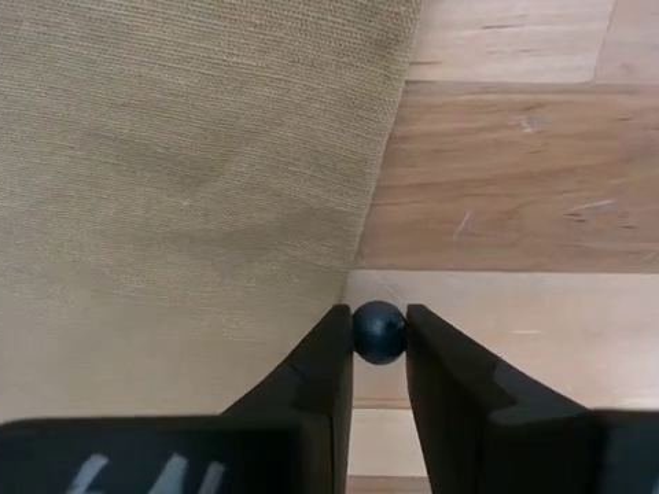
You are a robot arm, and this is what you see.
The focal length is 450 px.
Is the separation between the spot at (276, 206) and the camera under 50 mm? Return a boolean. false
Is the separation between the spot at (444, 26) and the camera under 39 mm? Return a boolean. false
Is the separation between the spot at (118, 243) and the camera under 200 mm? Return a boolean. true
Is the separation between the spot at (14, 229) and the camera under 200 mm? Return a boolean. true
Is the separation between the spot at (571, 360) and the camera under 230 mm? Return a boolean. true
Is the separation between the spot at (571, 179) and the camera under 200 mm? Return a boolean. true
